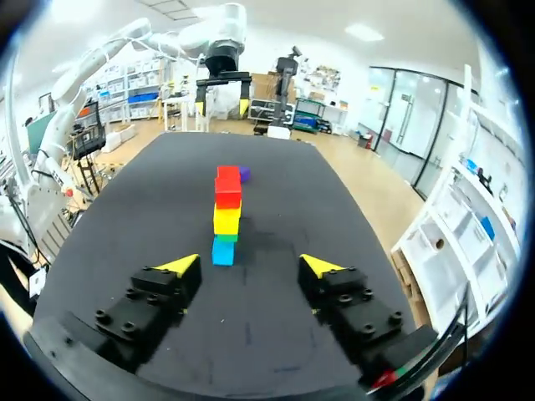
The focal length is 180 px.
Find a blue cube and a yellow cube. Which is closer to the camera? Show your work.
Blue cube: at (221, 250), depth: about 23.9 cm
Yellow cube: at (226, 217), depth: about 21.6 cm
Depths: 21.6 < 23.9
Answer: yellow cube
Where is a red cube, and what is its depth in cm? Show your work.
Pixel: (227, 187)
Endpoints: (228, 179), (228, 208)
Size in pixels = 208 - 179 = 29 px
Real size: about 3.6 cm
Distance = focal length * real size / size in pixels = 180 * 3.6 / 29 = 22.3 cm
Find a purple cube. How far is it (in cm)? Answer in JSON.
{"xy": [244, 170], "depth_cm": 42.6}
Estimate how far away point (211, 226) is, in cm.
30.9
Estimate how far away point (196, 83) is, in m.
0.35
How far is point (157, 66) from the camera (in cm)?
281.3
